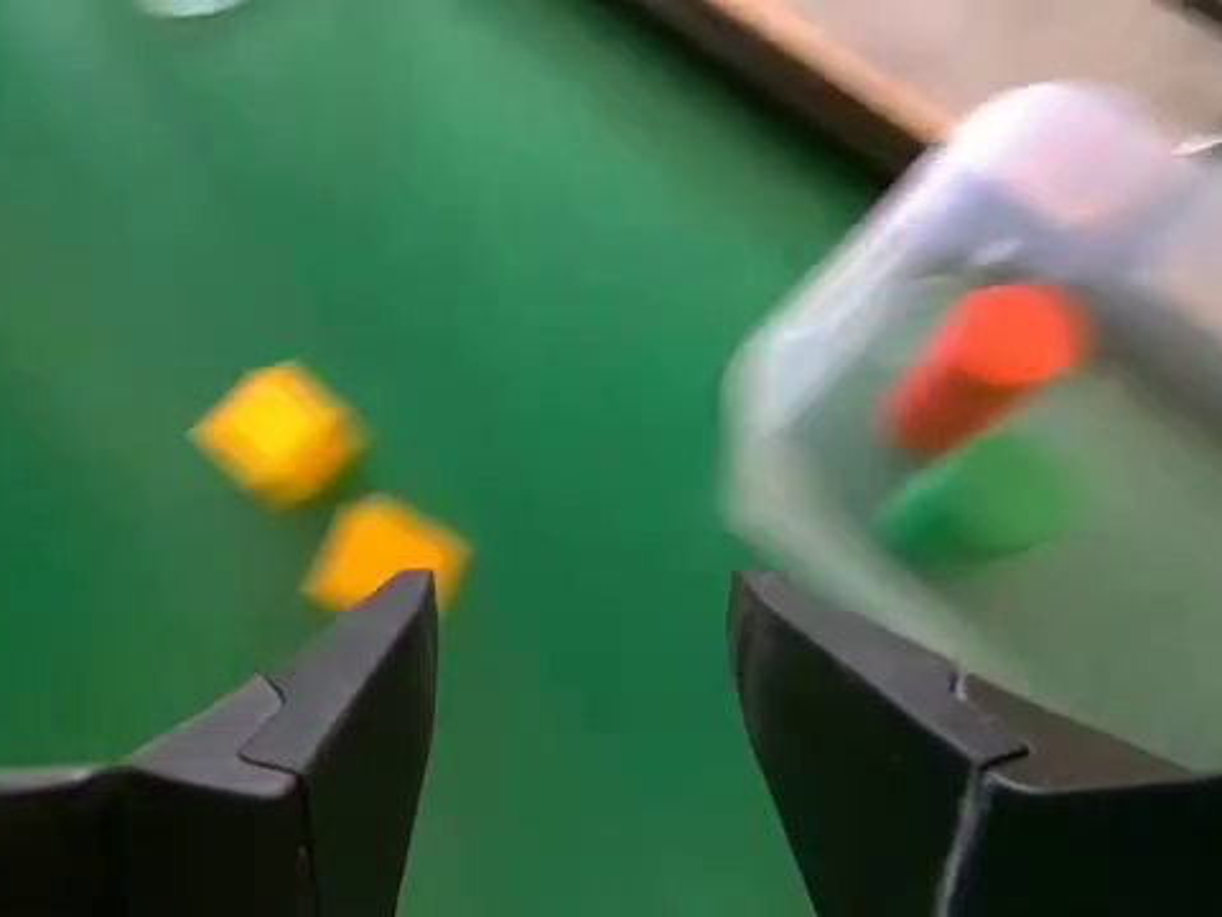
Side to side, the width of the green block at pixel [978, 500] is about 37 mm.
Based on the photo, the length of the green block at pixel [978, 500] is estimated at 62 mm.
Of the red block at pixel [978, 357] and the green block at pixel [978, 500], the one farther from the camera is the green block.
